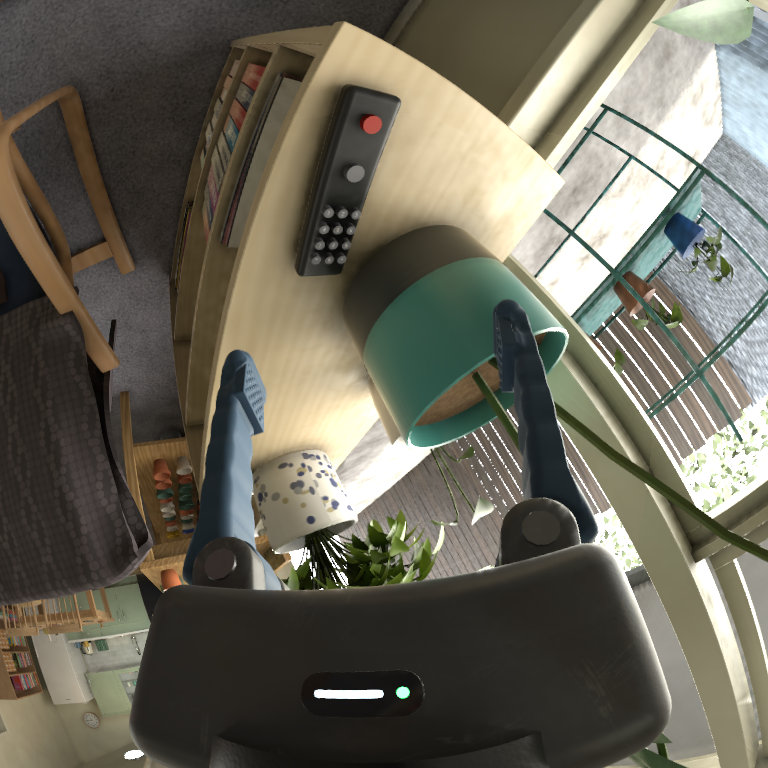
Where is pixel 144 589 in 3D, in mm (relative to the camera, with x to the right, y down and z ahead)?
(-3617, 3103, 3646)

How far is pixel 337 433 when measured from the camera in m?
0.642

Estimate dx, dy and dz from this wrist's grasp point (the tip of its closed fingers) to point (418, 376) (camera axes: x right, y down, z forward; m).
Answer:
(0.033, 0.012, 0.098)

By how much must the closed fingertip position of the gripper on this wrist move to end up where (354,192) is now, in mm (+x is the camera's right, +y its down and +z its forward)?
(-17, -131, 62)

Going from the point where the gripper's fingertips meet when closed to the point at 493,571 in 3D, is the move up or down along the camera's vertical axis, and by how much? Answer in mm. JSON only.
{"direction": "down", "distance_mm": 52}

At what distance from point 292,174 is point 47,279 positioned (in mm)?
545

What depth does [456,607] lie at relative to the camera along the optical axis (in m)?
0.047

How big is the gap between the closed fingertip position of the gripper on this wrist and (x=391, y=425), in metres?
0.303

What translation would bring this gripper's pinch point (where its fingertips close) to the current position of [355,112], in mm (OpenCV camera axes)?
(-13, -165, 5)

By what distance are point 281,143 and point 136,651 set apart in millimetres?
6599

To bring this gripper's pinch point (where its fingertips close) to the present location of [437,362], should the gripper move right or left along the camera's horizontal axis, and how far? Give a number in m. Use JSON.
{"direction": "right", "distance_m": 0.047}

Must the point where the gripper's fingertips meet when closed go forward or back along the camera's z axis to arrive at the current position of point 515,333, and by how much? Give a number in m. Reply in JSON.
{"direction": "back", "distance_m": 0.038}

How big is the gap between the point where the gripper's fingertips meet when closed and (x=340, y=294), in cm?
19.6

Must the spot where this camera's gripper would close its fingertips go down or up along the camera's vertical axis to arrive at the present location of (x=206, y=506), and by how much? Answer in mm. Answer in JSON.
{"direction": "down", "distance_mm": 55}

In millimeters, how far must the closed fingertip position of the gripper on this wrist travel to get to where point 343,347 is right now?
262

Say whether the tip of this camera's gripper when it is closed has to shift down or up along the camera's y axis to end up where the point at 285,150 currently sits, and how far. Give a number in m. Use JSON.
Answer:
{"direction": "up", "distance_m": 0.149}

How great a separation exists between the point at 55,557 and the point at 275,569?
3.484 feet

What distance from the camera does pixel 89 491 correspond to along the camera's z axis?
17.66 inches

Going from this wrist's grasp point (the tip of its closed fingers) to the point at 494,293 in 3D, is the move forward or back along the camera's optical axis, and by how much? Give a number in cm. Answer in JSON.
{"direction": "forward", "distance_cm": 9.3}

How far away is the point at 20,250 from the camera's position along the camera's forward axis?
301 mm
